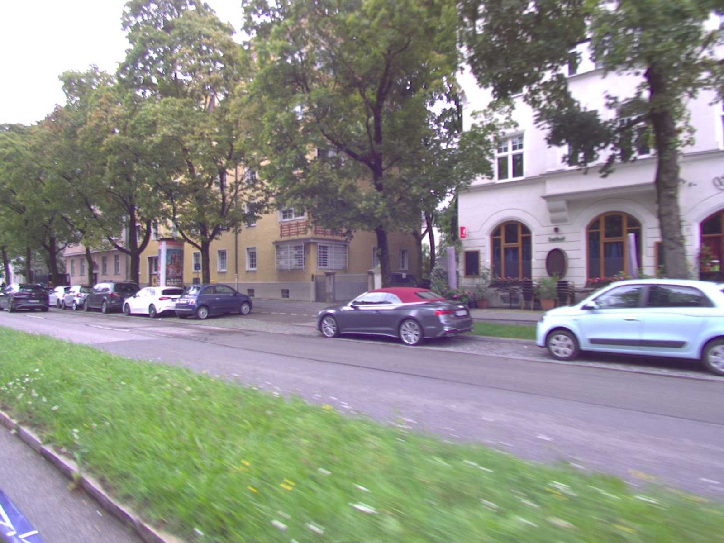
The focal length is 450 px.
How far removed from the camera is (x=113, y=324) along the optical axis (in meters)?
18.3

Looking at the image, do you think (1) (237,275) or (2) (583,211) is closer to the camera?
(2) (583,211)

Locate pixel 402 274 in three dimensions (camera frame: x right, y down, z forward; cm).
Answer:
(319, 27, 3537)

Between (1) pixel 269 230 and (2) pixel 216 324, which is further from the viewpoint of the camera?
(1) pixel 269 230

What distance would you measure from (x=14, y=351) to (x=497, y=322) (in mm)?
12949

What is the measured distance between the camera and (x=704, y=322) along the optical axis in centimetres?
757

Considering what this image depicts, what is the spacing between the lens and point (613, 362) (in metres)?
8.67

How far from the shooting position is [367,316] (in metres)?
11.9

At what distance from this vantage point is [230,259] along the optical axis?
3327 cm

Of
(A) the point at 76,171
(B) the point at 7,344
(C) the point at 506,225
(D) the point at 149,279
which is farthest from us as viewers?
(D) the point at 149,279

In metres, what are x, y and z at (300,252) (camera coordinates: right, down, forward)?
(-3.83, -1.15, 27.99)

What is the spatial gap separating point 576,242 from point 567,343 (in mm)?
10429

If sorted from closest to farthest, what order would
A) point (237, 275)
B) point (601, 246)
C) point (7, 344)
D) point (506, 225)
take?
point (7, 344) → point (601, 246) → point (506, 225) → point (237, 275)

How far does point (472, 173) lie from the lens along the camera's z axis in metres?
13.7

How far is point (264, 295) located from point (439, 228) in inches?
499

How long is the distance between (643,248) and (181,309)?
59.6 feet

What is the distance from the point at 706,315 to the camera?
7.64 m

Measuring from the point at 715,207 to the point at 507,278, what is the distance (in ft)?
24.7

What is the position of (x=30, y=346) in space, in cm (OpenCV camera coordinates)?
(-557, 123, 743)

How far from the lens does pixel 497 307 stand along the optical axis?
19.9 meters

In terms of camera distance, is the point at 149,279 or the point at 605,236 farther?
the point at 149,279

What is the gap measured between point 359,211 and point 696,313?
8894mm

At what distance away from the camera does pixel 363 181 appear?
1616cm
